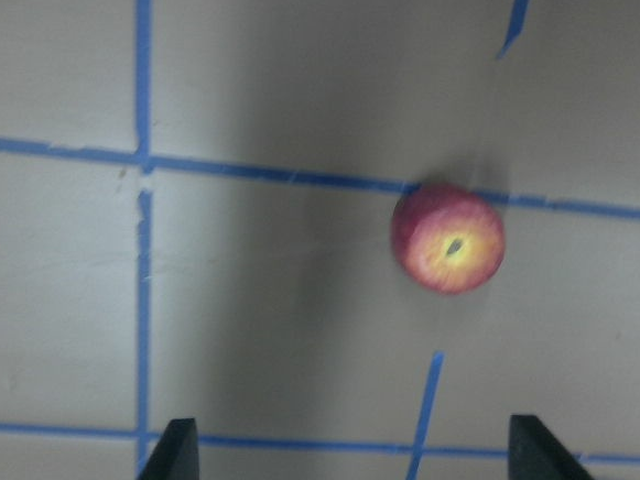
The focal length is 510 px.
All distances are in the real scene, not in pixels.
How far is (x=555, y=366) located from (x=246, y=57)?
413 millimetres

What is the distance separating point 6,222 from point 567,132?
1.601ft

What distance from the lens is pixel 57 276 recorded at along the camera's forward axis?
0.461 m

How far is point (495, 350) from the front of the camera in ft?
1.651

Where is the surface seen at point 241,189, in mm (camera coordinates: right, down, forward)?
(-67, -43, 439)

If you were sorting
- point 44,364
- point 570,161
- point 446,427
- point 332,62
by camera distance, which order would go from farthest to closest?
1. point 446,427
2. point 44,364
3. point 570,161
4. point 332,62

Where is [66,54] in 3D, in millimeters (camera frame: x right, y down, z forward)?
(-198, -145, 397)

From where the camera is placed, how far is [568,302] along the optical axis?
0.488 metres

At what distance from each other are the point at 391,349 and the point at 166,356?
218mm

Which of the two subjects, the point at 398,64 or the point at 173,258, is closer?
the point at 398,64

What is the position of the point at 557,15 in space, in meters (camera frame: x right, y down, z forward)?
(0.183, -0.173, 0.398)

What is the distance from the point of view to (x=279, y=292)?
0.474 meters

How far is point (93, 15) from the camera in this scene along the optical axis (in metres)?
0.388

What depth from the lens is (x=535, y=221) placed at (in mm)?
458

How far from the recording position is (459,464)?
0.540 m

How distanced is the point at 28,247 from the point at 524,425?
448 millimetres

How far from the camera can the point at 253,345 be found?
489mm

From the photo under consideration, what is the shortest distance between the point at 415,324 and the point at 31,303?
1.181 ft

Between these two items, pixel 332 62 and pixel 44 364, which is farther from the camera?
pixel 44 364

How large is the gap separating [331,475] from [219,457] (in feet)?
0.386

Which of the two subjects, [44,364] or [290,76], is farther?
[44,364]

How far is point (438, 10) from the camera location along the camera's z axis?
39.4cm

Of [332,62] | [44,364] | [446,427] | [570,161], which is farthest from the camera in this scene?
[446,427]
